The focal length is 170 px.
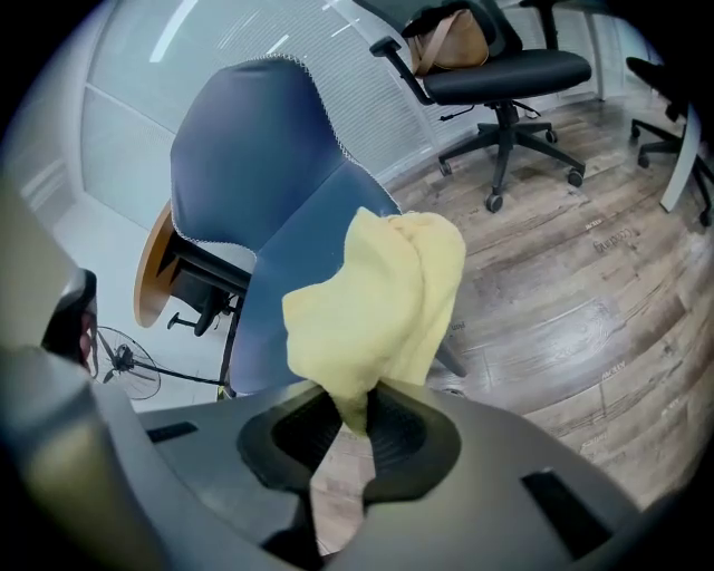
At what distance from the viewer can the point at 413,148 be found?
31.49 inches

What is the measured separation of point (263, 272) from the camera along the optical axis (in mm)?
356

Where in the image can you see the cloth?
[379, 301]

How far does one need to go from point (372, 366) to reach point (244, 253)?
5.701 ft

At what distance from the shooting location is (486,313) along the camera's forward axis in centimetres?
40.8

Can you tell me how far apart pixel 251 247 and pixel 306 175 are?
0.254 metres

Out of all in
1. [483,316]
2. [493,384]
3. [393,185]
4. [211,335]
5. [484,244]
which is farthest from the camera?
[211,335]

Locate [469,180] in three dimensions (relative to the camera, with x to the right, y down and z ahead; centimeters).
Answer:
(50.8, -50.7, 59.4)

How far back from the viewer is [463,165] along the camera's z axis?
63.9cm

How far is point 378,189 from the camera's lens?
0.214 m

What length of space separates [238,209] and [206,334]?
1843 mm

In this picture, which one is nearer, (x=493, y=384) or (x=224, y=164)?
(x=224, y=164)

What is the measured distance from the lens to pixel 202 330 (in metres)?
1.038

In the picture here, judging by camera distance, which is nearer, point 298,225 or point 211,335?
point 298,225

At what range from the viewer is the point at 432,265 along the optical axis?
0.335 ft

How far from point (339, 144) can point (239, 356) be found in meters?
0.466

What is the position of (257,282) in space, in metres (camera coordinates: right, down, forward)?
(-0.232, -0.022, 0.360)

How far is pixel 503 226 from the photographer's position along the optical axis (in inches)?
17.52
